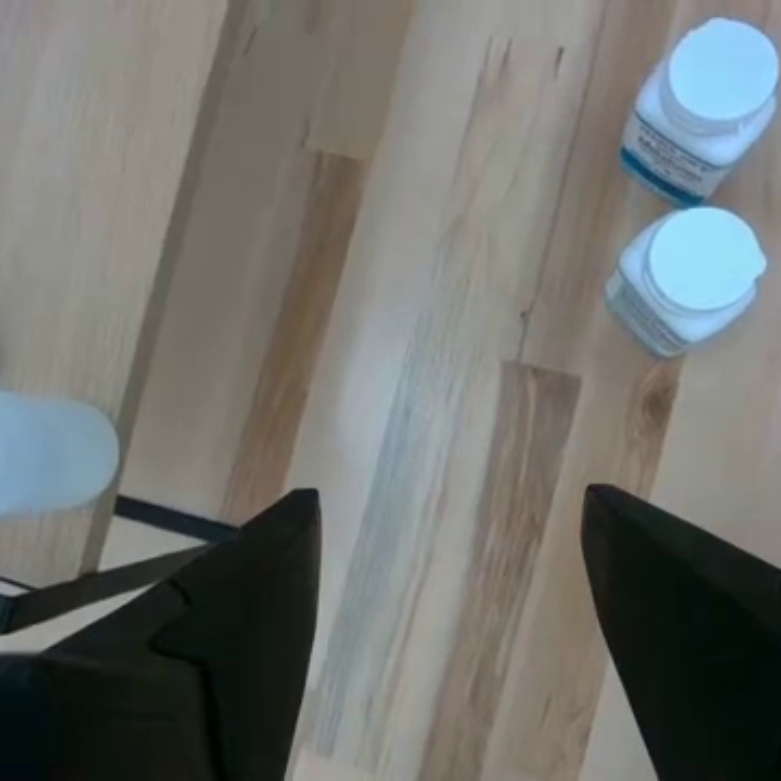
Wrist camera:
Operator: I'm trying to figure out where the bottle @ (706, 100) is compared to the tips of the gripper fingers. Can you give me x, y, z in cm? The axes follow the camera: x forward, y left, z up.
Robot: (15.5, -11.1, 13.2)
